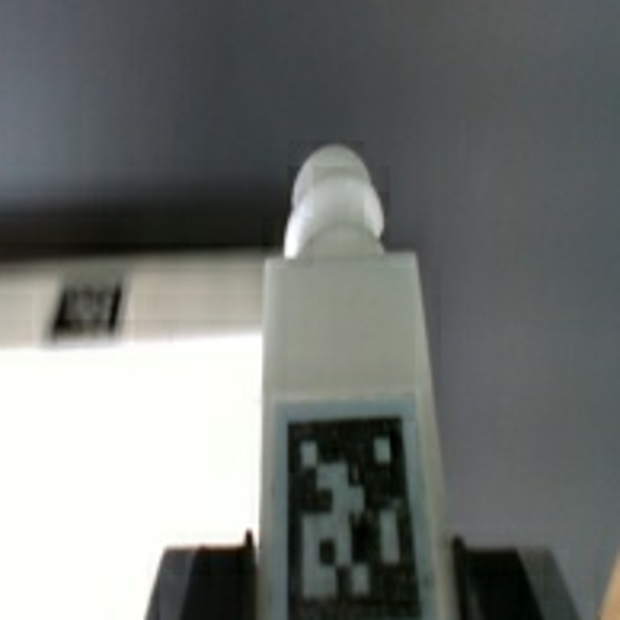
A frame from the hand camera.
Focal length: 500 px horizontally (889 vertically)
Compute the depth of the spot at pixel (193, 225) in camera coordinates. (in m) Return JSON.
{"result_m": 0.183}
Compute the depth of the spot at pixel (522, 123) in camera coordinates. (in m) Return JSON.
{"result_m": 0.187}
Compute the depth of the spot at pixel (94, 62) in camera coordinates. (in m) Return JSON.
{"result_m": 0.163}
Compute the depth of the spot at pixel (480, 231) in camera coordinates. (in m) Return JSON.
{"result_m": 0.199}
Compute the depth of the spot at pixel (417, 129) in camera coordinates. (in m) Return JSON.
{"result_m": 0.181}
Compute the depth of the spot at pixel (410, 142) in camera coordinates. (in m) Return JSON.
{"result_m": 0.183}
